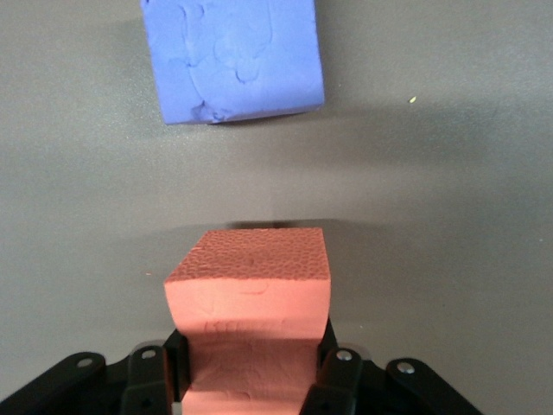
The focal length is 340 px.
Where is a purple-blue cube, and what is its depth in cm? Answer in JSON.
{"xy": [232, 56], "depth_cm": 12.0}
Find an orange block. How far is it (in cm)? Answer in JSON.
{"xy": [251, 295], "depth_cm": 12.4}
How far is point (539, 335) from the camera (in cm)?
20.6
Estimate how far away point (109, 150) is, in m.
0.189
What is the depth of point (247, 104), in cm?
12.4
